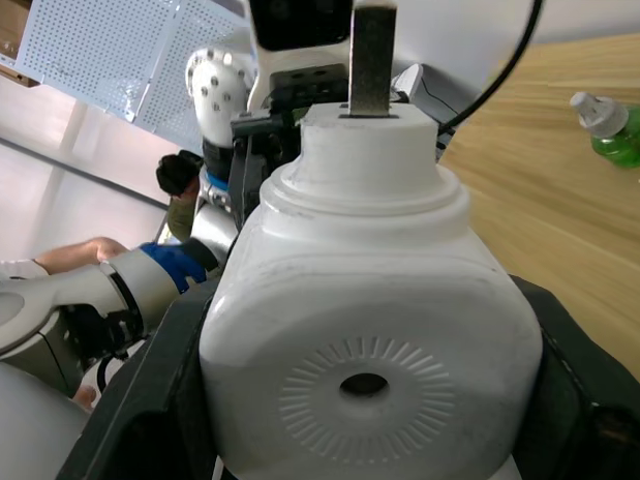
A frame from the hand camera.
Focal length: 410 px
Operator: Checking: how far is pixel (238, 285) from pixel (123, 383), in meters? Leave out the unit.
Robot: 0.023
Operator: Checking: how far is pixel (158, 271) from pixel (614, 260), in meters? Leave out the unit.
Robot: 0.342
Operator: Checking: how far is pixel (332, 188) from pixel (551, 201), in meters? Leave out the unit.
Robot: 0.390
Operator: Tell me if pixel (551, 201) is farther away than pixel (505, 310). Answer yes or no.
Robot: Yes
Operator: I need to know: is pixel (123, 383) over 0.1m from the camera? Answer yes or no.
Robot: No
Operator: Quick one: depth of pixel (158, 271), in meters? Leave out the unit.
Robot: 0.292
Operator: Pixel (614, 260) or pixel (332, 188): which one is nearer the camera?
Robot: pixel (332, 188)
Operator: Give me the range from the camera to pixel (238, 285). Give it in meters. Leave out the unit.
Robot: 0.062
